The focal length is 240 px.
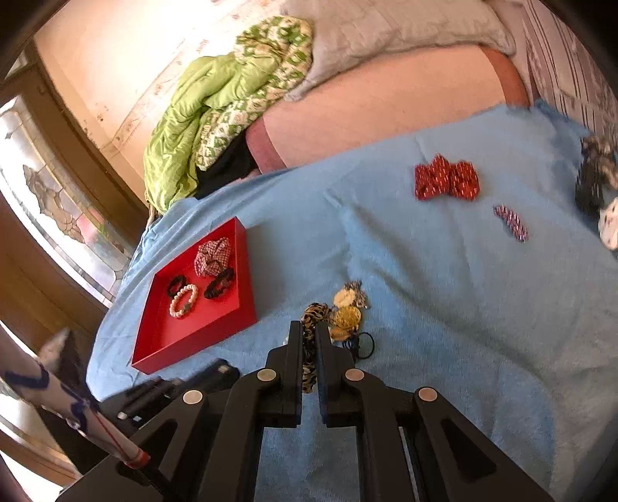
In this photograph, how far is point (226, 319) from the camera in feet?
0.860

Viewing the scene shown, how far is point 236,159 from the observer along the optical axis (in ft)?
2.177

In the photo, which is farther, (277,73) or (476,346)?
(277,73)

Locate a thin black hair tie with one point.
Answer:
(365, 343)

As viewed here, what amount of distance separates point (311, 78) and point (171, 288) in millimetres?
572

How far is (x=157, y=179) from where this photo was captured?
686mm

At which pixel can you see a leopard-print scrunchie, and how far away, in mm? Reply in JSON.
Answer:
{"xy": [309, 347], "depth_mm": 117}

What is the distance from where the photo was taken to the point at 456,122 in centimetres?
37.3

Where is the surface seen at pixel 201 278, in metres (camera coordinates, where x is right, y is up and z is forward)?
(-0.190, -0.023, 0.404)

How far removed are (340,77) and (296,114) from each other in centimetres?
14.9

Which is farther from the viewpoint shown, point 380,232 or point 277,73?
point 277,73

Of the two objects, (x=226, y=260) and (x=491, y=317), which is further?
(x=226, y=260)

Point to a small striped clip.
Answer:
[510,222]

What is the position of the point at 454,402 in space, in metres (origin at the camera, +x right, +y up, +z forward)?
(0.107, -0.098, 0.124)

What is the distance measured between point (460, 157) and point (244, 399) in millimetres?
415

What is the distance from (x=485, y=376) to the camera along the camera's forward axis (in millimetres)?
121

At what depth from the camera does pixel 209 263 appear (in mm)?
377

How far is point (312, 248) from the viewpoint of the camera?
1.046ft

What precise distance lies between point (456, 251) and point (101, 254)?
1341 millimetres

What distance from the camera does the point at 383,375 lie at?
0.552 feet

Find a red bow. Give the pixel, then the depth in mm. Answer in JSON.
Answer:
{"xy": [446, 181], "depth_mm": 235}
